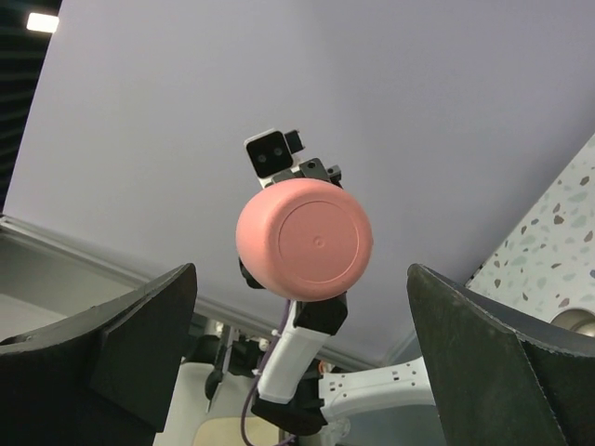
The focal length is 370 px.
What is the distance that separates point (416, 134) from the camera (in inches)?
27.54

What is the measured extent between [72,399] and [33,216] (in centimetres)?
81.0

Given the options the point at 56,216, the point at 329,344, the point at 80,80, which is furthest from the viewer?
the point at 329,344

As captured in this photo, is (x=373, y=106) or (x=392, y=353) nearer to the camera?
(x=373, y=106)

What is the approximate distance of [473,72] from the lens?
658mm

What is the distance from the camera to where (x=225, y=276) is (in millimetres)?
800

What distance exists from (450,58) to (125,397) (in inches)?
28.32

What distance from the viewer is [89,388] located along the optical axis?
75 mm

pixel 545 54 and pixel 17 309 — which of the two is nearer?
pixel 545 54

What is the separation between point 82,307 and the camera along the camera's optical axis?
2782mm

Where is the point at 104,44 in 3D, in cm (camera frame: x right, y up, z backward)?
(-33.0, 30.4, -59.5)

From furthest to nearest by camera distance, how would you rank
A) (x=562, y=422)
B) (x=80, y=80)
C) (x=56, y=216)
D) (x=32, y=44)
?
(x=32, y=44) → (x=56, y=216) → (x=80, y=80) → (x=562, y=422)

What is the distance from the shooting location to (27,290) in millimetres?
2753

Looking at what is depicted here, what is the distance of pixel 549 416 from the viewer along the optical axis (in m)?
0.065

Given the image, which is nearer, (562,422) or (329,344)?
(562,422)

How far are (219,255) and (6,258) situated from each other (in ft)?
10.129

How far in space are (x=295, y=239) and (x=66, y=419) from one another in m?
0.111

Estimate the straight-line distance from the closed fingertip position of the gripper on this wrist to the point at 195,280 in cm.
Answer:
4.3

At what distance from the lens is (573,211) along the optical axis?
25.63 inches

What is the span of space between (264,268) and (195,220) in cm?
60.7

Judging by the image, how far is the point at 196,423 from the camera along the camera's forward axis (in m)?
2.376

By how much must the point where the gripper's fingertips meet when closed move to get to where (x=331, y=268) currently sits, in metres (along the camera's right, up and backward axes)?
(0.014, -0.001, -0.023)

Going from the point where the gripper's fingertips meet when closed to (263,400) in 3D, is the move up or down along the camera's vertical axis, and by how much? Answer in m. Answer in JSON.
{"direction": "down", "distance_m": 0.245}

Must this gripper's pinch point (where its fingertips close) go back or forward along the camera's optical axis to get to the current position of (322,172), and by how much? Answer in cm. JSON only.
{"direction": "forward", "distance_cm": 20.3}

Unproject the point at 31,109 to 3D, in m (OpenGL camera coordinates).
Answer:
(-0.478, 0.209, -0.630)

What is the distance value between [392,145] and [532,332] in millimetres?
664

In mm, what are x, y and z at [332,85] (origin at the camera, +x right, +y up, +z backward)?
(49, 256, -649)
